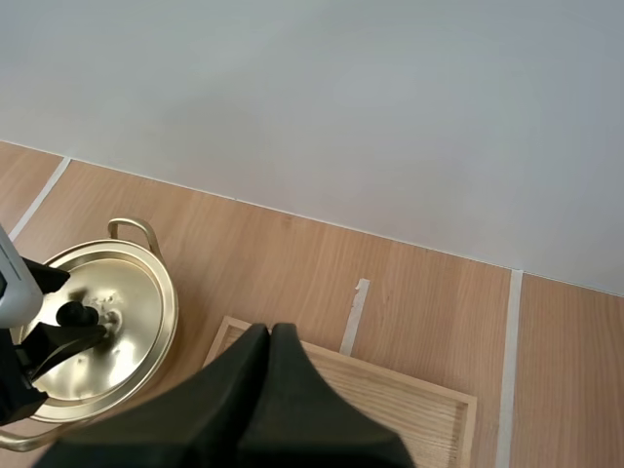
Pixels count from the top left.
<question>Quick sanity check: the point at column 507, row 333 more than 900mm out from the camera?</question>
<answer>No.</answer>
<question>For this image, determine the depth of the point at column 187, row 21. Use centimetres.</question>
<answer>Approximately 26.4cm.</answer>
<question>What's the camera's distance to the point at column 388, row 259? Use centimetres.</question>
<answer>Approximately 44.4cm.</answer>
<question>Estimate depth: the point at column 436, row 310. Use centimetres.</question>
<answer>Approximately 41.3cm.</answer>
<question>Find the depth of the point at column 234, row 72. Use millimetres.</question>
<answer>Approximately 295mm.</answer>
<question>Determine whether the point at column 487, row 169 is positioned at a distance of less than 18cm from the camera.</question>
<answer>No.</answer>
